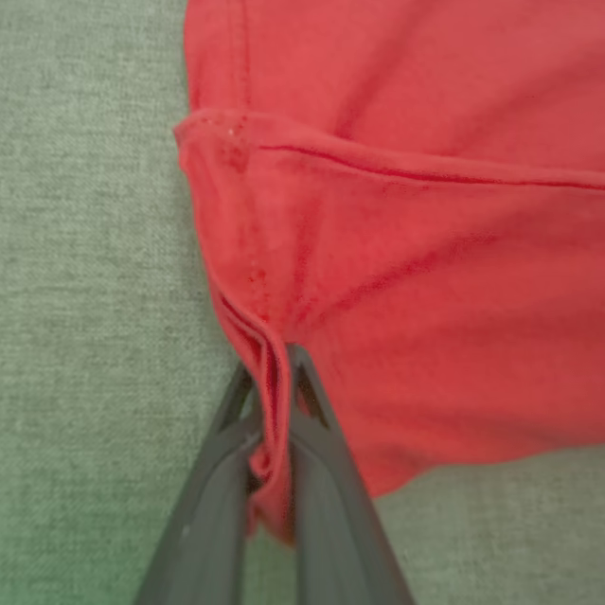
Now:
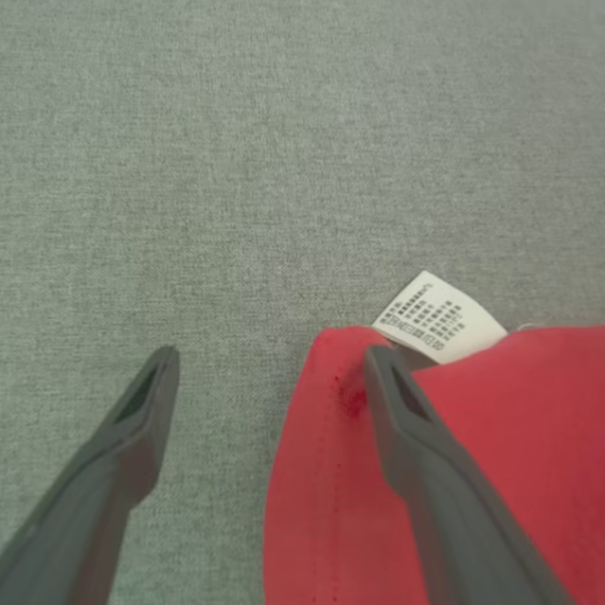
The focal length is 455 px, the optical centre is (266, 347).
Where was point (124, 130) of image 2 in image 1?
out of view
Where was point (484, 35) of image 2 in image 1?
out of view
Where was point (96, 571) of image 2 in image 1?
on the gripper
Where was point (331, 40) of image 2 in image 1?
out of view
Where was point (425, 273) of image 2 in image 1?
out of view
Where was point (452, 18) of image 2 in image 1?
out of view
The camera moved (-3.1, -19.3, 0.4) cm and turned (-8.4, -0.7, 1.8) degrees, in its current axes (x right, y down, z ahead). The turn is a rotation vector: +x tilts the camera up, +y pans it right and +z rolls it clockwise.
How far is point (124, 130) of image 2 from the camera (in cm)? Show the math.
In image 1: out of view, so can't triangulate
Estimated depth ≈ 14.5 cm
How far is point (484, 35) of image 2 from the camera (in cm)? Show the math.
In image 1: out of view, so can't triangulate
Estimated depth ≈ 18.5 cm
